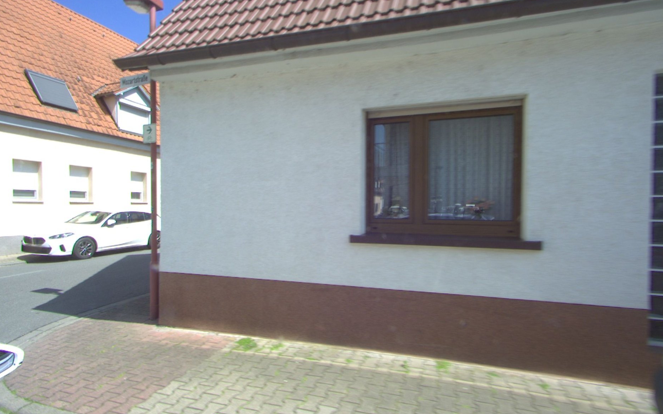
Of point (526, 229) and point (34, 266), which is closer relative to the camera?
point (526, 229)

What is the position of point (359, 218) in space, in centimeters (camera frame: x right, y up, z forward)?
(31, -12, 371)

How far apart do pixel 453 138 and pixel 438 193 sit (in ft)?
1.97

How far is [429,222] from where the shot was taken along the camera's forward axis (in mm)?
3639

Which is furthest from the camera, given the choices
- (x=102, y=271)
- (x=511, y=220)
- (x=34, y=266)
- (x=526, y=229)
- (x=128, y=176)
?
(x=128, y=176)

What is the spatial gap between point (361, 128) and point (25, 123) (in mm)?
12573

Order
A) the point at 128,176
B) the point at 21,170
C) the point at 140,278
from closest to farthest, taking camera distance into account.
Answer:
1. the point at 140,278
2. the point at 21,170
3. the point at 128,176

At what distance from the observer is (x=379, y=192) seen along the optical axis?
419 centimetres

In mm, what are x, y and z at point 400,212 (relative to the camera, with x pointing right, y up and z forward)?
(792, -63, 3925)

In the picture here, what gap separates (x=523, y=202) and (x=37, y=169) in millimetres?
14572

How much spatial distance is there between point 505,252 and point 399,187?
1360mm

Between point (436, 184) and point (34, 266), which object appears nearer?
point (436, 184)

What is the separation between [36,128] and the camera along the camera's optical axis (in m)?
11.5

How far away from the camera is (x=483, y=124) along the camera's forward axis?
12.4 feet

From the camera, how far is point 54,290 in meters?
6.35

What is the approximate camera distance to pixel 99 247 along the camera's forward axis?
36.0 ft

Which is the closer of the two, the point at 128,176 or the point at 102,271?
the point at 102,271

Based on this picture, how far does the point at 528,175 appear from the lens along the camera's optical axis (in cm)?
328

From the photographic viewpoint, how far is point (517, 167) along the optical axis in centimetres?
369

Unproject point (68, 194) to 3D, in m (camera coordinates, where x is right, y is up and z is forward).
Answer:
(-9.39, 0.42, 12.55)

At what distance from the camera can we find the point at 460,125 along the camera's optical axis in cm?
385

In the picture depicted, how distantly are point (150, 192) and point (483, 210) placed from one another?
15.7 metres

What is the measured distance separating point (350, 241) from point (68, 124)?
13.2 metres
